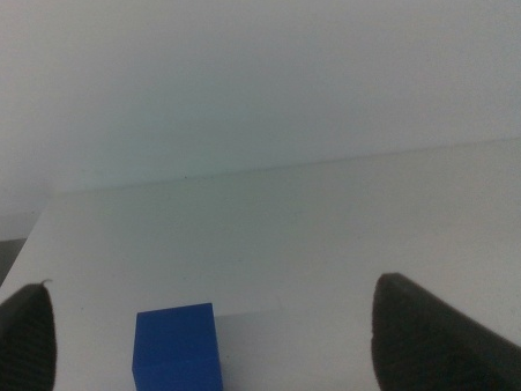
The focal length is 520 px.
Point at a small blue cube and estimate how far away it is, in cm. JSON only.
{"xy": [175, 355], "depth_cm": 30.6}
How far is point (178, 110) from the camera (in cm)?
60.8
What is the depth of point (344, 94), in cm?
60.2
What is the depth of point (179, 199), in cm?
60.7
